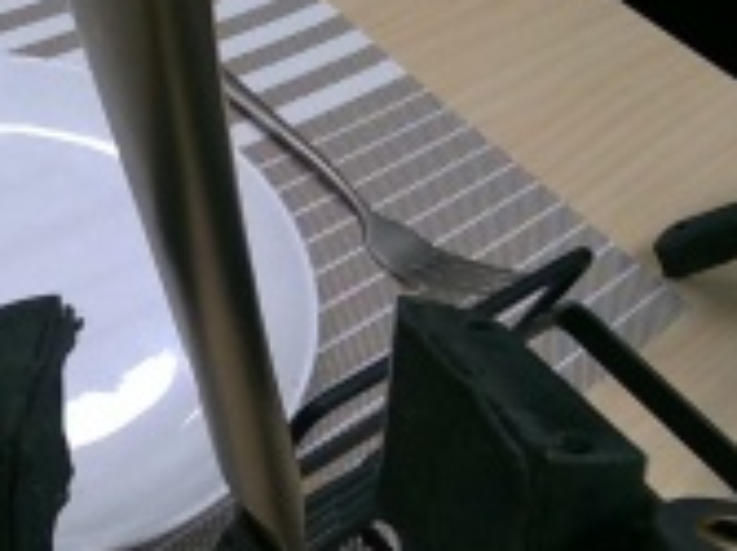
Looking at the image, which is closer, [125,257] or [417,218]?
[125,257]

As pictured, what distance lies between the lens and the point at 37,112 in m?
0.336

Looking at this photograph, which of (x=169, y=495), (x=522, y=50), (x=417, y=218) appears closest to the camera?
(x=169, y=495)

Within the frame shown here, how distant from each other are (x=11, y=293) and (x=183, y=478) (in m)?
0.085

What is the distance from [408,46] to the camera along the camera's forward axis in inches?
17.87

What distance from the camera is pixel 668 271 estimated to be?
1.302ft

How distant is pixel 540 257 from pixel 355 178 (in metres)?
0.076

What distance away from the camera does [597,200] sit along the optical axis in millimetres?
423

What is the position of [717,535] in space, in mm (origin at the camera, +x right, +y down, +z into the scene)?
(25, 20, 78)

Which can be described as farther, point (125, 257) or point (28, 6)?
point (28, 6)

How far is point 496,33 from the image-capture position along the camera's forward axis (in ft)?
1.582

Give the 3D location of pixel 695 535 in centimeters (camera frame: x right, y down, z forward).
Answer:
(2.3, 1.9, 7.6)

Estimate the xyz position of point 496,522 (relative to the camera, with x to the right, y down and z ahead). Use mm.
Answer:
(10, 21, 84)

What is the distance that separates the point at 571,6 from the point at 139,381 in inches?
13.02

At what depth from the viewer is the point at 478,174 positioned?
0.409 metres

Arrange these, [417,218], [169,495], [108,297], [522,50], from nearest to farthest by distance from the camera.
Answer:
[169,495], [108,297], [417,218], [522,50]

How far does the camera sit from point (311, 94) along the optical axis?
0.409m

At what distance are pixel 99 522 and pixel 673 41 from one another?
395 millimetres

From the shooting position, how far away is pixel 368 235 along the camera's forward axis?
1.192 ft

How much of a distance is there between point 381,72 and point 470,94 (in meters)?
0.040

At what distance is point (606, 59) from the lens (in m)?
0.495

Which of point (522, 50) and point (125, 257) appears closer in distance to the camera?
point (125, 257)

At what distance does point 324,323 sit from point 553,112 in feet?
0.581
